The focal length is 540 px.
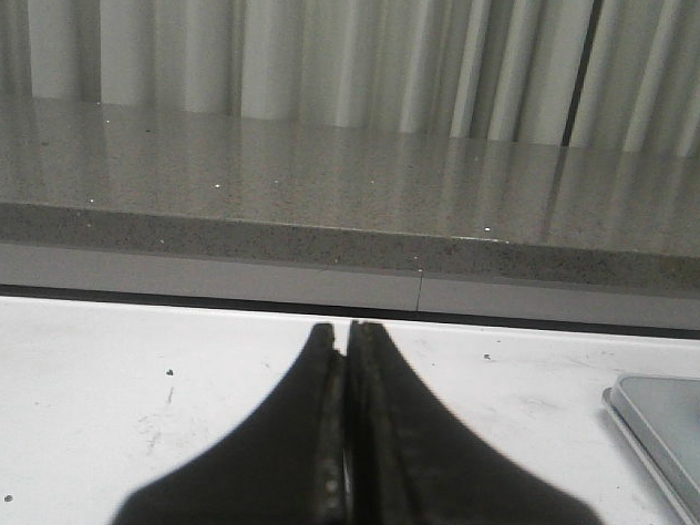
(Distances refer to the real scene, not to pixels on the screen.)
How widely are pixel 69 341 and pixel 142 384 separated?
3.82 inches

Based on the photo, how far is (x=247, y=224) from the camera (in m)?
0.515

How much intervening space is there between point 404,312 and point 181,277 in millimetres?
231

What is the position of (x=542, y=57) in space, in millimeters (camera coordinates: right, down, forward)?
(383, -410, 1072)

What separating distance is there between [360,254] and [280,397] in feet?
1.465

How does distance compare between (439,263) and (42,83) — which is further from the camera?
(42,83)

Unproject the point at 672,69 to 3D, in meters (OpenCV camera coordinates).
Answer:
(0.655, -0.392, 1.093)

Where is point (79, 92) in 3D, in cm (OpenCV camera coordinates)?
(-52.2, -32.8, 104.3)

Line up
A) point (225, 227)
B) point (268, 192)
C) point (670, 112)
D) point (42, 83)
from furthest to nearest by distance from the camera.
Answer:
point (670, 112) > point (42, 83) > point (268, 192) > point (225, 227)

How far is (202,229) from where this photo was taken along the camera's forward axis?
517 mm

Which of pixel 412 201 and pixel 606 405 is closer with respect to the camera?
pixel 606 405

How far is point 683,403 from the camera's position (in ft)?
1.326

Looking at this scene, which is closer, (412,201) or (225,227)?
(225,227)

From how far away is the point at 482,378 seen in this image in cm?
47.9

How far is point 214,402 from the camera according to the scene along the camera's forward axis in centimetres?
41.6

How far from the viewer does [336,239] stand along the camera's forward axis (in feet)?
1.718

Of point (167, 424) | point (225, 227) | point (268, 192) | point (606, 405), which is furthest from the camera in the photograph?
point (268, 192)

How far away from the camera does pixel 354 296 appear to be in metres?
0.560

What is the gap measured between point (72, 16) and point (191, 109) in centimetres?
25.8

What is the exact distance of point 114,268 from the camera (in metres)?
0.538

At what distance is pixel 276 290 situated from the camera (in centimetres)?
55.5

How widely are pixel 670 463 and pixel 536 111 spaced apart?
0.901 meters

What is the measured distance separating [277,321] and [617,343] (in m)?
0.345
